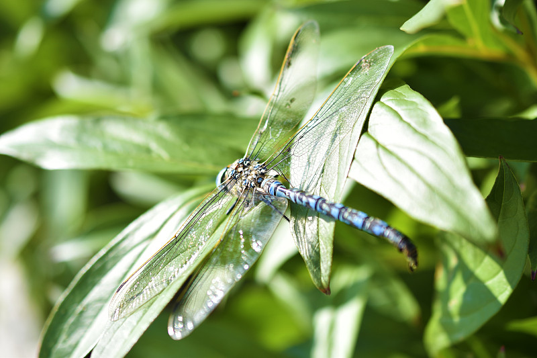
Where along the depth axis is the green leaf at (335, 160), counting from the camera, in cm? 15.8 cm.
Actual length of the dragonfly at (267, 193), please. (Unit: cm) 9.8 cm.
